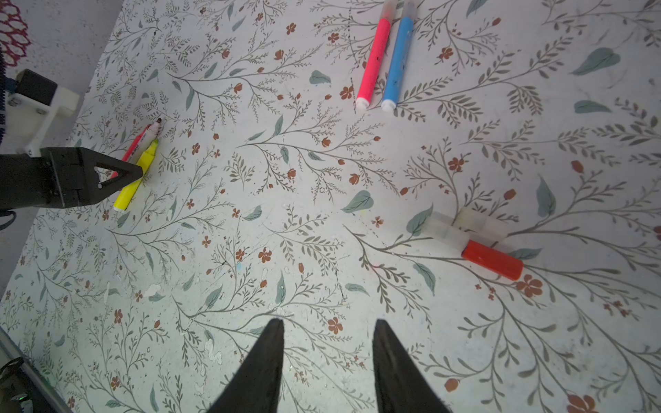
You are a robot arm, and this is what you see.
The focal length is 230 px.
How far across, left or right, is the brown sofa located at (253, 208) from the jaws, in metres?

can't see any brown sofa

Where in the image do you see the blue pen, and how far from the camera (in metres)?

(397, 60), 0.243 m

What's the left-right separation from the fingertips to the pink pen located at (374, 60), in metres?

right: 0.053 m

